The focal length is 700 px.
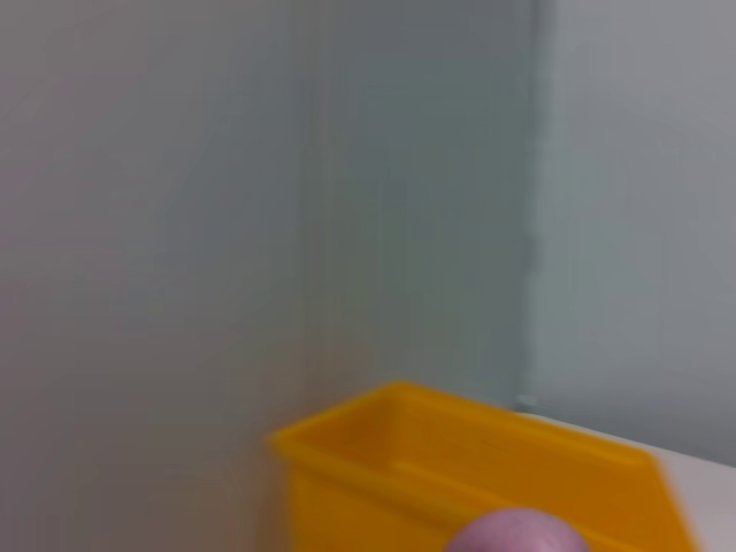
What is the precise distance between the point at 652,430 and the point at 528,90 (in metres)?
0.403

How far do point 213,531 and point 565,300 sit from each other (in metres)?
0.505

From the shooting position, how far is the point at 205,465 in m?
0.421

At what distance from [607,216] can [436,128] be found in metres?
0.271

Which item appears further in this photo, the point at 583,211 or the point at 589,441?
the point at 583,211

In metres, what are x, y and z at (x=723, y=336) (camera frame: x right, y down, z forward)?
(0.386, 0.061, 0.751)

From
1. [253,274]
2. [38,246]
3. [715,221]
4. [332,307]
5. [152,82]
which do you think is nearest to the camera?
[38,246]

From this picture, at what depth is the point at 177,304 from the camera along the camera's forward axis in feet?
1.269

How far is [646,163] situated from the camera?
2.450ft

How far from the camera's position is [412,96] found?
0.564 meters

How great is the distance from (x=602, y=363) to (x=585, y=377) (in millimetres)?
25

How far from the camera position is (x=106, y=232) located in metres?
0.343

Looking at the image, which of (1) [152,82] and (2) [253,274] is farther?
(2) [253,274]

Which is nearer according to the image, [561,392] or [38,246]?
[38,246]

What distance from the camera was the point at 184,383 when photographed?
0.399 m

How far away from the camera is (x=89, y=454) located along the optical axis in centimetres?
35.3

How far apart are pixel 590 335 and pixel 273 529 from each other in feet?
1.515

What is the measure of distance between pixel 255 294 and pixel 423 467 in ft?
0.586

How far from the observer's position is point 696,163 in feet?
2.398

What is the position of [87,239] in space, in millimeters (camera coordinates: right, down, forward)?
(-129, -19, 336)

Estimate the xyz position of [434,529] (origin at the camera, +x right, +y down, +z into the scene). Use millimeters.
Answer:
(37, 126, 353)

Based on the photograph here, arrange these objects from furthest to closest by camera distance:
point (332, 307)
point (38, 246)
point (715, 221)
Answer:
point (715, 221), point (332, 307), point (38, 246)

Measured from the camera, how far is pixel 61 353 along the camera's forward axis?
1.091ft
